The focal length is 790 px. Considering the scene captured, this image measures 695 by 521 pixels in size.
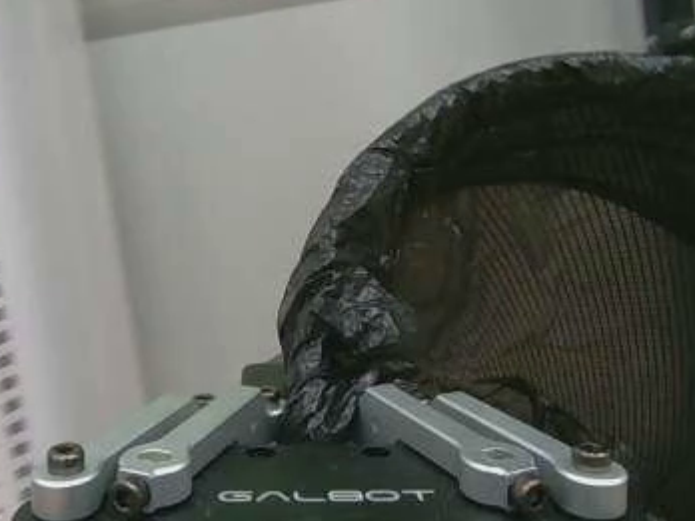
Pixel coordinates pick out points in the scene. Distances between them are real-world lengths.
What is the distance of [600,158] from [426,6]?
729 mm

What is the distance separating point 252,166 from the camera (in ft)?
3.155

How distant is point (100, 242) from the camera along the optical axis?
0.644 meters

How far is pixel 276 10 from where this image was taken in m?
0.930

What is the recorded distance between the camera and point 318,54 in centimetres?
94.4

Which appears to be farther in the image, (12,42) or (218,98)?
(218,98)

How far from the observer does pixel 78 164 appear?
1.939 ft

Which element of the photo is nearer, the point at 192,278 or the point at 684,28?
the point at 684,28

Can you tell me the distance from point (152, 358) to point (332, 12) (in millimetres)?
485

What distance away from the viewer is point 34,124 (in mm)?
479

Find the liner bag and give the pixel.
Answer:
(348, 308)

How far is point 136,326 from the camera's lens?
98.3cm

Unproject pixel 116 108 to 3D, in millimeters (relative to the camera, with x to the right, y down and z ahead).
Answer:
(-283, -186, 934)

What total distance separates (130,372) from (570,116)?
1.750ft

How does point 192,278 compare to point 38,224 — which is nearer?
point 38,224

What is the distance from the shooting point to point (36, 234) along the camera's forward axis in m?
0.463

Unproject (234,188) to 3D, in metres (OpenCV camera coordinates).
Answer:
(-0.140, -0.089, 0.964)

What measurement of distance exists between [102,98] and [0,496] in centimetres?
58.4
